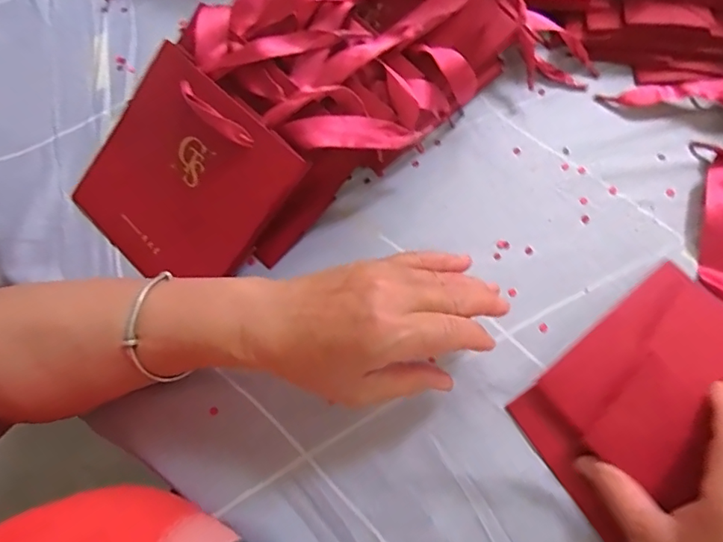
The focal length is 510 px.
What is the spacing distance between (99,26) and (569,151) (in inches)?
16.28

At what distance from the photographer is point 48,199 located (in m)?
0.393

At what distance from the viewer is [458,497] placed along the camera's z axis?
31.5 cm

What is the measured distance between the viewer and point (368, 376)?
0.912 ft

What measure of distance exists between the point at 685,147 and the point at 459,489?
12.38 inches

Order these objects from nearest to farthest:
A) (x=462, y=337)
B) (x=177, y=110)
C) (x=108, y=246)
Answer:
(x=462, y=337)
(x=177, y=110)
(x=108, y=246)

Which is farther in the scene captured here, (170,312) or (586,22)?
(586,22)

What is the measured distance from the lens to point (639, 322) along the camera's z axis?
329 millimetres

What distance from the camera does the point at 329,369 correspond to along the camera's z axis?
0.270 meters

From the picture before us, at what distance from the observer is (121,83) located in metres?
0.433

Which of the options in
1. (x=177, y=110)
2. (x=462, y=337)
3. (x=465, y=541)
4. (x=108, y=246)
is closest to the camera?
(x=462, y=337)

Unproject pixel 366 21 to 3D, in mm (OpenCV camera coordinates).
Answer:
(4, -184, 378)

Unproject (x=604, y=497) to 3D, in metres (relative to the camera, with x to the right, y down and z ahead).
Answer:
(0.138, 0.128, 0.288)

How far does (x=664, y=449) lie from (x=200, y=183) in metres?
0.329

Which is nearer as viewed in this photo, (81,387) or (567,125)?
(81,387)

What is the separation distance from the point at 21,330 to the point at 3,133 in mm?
213

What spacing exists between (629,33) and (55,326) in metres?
0.462

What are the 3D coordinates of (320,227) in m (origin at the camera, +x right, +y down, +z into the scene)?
(-0.030, -0.032, 0.379)

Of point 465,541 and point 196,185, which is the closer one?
point 465,541

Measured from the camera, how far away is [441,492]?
0.317 meters

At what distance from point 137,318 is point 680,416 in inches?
12.45

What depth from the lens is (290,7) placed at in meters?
0.349

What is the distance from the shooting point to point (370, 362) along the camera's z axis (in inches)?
10.34
